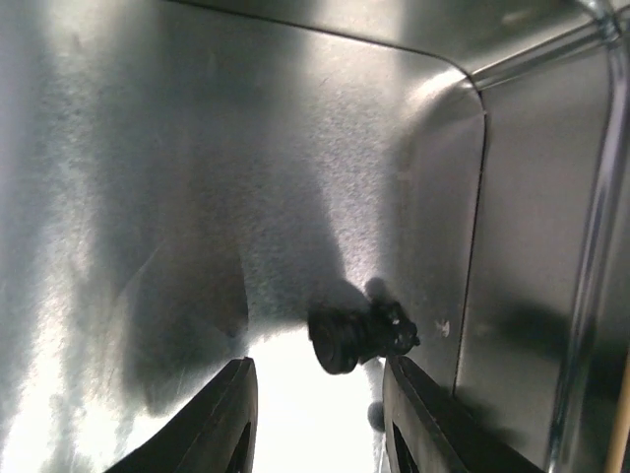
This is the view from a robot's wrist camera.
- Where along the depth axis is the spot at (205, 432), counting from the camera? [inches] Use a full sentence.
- The spot at (205, 432) has a depth from the camera of 2.5 in.
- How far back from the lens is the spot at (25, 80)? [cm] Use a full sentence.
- From the viewpoint of this photo, the spot at (25, 80) is 8.6 cm away.
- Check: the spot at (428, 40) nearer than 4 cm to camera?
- No.
